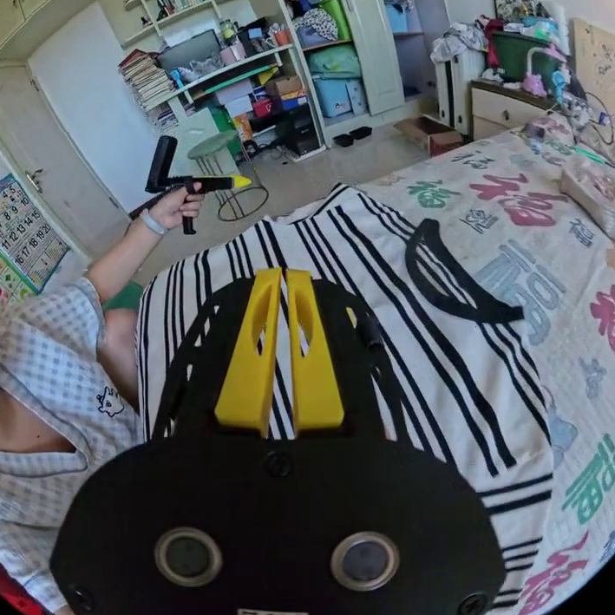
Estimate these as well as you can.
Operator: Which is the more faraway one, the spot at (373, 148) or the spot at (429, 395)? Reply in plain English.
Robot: Looking at the spot at (373, 148) and the spot at (429, 395), the one further back is the spot at (373, 148).
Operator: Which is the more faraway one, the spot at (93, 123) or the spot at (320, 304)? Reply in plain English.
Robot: Looking at the spot at (93, 123) and the spot at (320, 304), the one further back is the spot at (93, 123).
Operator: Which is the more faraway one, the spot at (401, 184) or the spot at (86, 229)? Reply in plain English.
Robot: Looking at the spot at (401, 184) and the spot at (86, 229), the one further back is the spot at (86, 229).
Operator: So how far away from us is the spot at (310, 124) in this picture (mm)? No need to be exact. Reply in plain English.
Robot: The spot at (310, 124) is at a depth of 1445 mm.
